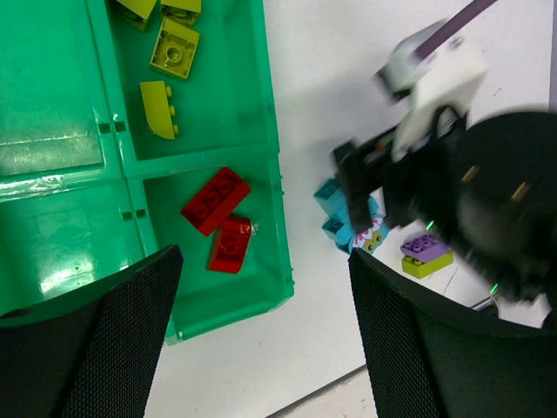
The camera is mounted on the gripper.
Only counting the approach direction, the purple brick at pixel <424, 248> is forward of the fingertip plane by 0.170 meters.
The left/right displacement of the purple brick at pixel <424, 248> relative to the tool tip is 0.199 meters to the right.
